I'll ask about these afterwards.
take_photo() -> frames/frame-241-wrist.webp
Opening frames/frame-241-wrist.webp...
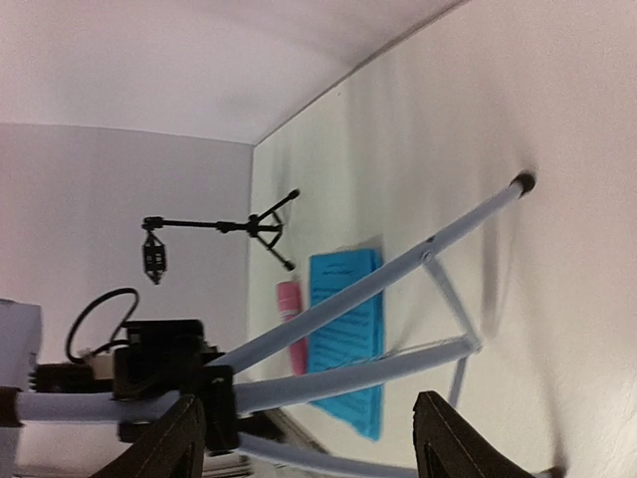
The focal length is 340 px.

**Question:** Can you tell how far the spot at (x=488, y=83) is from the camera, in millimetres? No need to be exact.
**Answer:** 323 millimetres

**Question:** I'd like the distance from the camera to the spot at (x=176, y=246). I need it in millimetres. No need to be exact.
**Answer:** 921 millimetres

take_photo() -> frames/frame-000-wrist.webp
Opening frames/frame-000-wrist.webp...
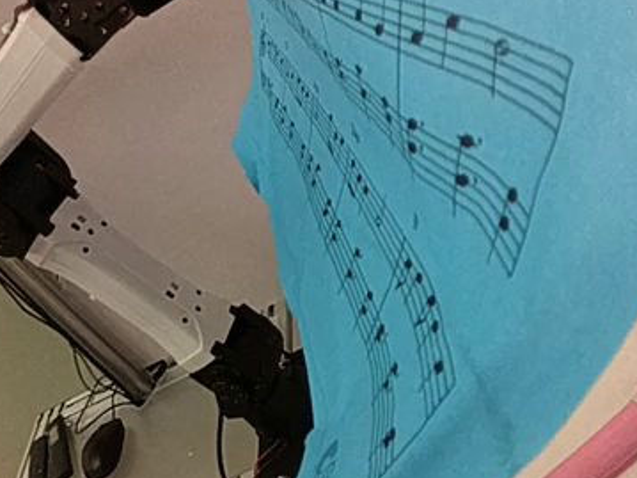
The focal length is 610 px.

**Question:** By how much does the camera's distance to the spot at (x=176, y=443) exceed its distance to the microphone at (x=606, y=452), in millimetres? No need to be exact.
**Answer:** 321 millimetres

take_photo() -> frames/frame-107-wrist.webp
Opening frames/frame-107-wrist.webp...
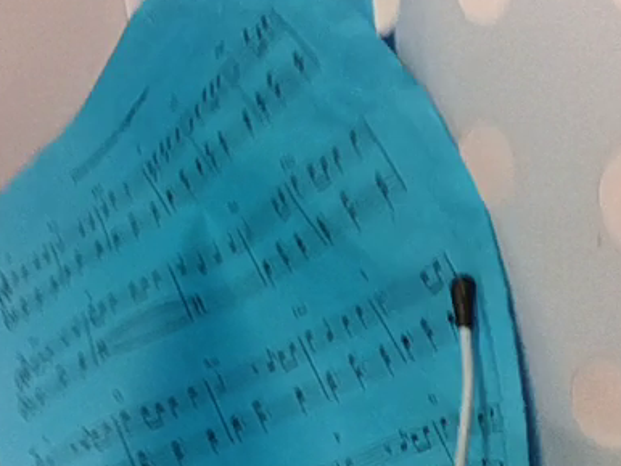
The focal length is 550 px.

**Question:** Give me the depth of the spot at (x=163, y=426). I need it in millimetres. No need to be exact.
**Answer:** 159 millimetres

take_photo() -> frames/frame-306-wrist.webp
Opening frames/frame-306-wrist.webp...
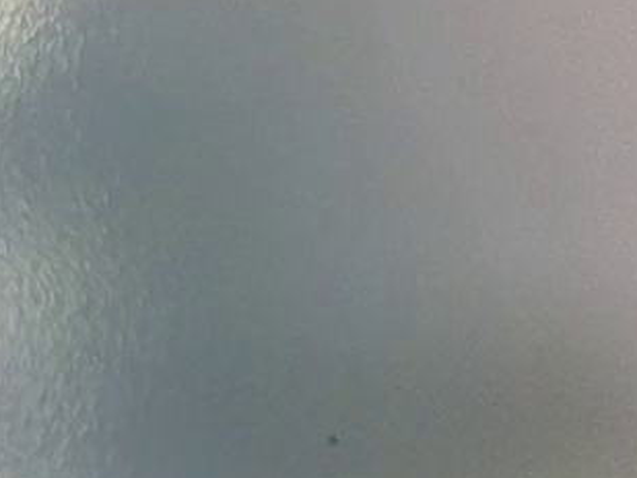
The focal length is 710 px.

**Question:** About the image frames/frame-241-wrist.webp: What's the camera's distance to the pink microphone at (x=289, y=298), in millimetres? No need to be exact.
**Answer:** 691 millimetres

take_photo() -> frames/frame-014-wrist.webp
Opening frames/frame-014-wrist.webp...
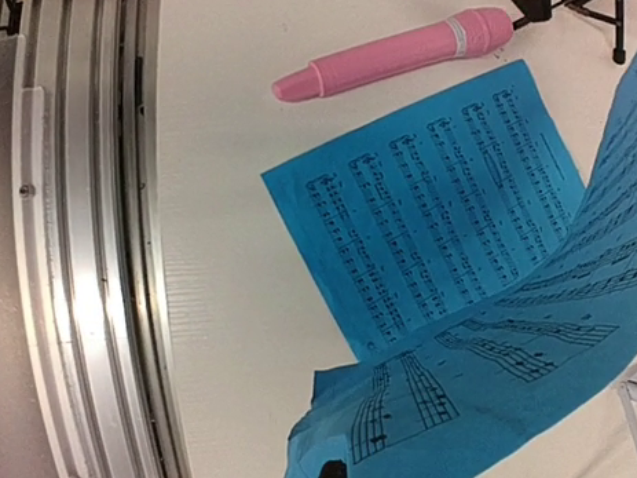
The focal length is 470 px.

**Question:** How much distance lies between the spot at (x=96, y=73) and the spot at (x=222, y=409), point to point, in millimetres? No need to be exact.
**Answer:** 297 millimetres

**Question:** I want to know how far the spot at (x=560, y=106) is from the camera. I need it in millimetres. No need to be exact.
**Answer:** 448 millimetres

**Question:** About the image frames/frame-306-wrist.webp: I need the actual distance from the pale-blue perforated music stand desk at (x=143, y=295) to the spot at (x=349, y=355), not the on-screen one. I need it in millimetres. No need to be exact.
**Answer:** 21 millimetres

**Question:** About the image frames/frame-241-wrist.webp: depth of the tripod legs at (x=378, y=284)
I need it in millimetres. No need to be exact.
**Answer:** 215 millimetres

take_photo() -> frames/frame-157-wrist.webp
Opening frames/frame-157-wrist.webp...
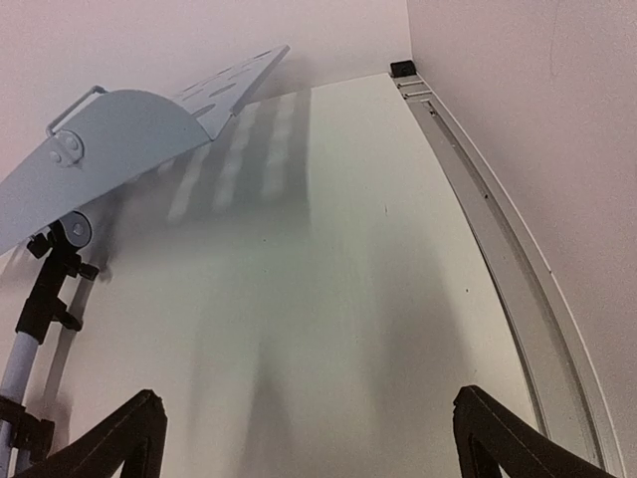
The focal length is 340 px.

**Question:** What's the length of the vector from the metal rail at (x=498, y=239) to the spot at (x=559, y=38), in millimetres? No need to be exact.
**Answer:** 130 millimetres

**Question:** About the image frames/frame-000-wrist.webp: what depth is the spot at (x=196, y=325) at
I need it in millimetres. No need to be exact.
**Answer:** 542 millimetres

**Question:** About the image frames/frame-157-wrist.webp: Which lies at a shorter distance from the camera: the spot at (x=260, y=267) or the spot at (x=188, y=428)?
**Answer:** The spot at (x=188, y=428)

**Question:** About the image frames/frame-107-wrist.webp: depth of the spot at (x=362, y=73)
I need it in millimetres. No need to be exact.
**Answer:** 152 millimetres

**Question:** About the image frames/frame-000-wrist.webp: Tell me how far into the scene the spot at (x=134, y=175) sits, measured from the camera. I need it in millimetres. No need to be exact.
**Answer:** 691 millimetres

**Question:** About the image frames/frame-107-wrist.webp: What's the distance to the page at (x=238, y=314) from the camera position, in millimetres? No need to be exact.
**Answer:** 165 millimetres

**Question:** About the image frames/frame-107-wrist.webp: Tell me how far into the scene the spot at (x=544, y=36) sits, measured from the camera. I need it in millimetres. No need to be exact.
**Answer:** 107 millimetres

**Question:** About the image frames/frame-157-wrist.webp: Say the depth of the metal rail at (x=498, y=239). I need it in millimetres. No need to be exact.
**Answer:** 203 millimetres

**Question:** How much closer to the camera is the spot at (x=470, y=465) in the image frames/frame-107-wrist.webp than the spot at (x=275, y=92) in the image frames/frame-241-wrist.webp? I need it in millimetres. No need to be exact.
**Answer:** 547 millimetres

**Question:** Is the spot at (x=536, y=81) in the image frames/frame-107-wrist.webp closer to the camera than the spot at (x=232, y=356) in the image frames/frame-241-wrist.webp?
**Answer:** Yes

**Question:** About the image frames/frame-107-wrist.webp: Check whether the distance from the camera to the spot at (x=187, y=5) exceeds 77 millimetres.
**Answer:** Yes

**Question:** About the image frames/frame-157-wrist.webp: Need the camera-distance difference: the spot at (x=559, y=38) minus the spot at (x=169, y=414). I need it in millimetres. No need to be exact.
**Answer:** -47 millimetres

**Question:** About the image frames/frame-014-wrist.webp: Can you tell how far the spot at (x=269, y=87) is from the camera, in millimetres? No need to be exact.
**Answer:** 385 millimetres

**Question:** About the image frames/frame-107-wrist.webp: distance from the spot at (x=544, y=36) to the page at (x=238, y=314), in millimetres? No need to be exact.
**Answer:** 114 millimetres

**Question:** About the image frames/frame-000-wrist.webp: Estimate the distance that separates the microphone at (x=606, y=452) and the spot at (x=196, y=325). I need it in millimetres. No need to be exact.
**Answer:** 367 millimetres

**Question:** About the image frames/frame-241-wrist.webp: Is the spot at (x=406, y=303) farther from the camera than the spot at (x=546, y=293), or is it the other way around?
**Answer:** The spot at (x=406, y=303)

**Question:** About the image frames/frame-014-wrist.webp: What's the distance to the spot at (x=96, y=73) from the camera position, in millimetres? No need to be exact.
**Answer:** 349 millimetres

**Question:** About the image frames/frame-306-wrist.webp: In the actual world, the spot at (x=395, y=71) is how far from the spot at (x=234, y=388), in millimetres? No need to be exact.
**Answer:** 40 millimetres

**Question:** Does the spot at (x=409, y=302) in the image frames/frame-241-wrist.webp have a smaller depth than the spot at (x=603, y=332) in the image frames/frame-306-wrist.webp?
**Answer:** No

